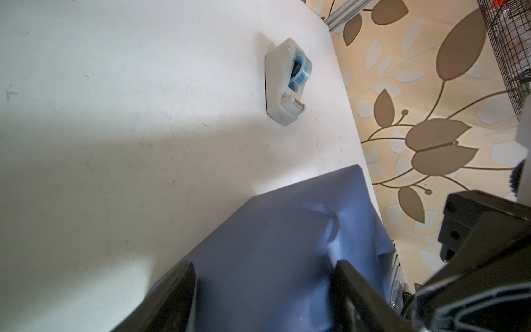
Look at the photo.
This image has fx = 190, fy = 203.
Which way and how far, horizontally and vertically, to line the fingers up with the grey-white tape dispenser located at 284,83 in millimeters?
right by 30 mm, up by 65 mm
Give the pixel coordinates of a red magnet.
no red magnet visible
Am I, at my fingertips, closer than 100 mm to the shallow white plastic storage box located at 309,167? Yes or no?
shallow white plastic storage box not visible
